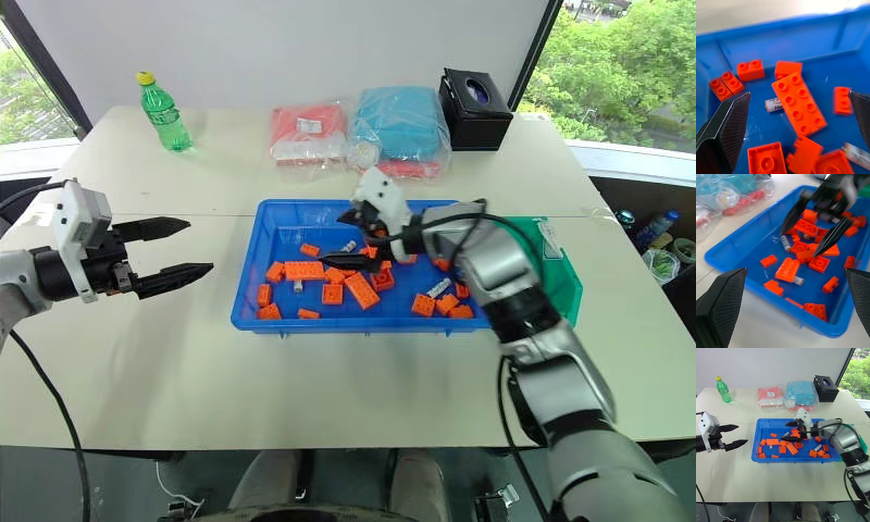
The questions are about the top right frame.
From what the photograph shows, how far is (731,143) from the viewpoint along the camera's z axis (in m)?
0.066

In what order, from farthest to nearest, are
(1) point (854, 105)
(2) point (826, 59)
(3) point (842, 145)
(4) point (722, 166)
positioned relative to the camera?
(2) point (826, 59)
(3) point (842, 145)
(1) point (854, 105)
(4) point (722, 166)

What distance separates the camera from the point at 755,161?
0.127 meters

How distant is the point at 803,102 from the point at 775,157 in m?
0.060

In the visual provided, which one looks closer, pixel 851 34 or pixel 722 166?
pixel 722 166

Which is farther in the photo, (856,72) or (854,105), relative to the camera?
(856,72)

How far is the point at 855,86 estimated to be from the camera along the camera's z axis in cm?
17.8

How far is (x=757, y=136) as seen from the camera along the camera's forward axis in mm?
152

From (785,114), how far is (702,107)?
95mm

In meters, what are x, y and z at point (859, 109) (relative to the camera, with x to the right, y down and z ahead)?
(0.048, 0.014, 0.091)

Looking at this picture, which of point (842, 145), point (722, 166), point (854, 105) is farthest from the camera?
point (842, 145)

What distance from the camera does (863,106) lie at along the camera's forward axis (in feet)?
0.282

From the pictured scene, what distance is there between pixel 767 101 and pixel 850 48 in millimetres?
138

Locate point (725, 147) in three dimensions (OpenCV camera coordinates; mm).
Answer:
(-25, 26, 61)

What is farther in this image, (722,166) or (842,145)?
(842,145)

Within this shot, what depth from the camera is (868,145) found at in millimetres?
81

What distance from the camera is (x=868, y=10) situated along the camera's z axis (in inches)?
6.28

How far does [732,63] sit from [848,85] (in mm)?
147

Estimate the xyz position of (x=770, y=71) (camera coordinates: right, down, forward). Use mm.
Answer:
(-16, -21, 192)

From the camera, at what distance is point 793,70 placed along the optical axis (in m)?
0.175

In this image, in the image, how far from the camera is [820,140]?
0.478 ft

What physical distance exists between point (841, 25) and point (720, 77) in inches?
6.30
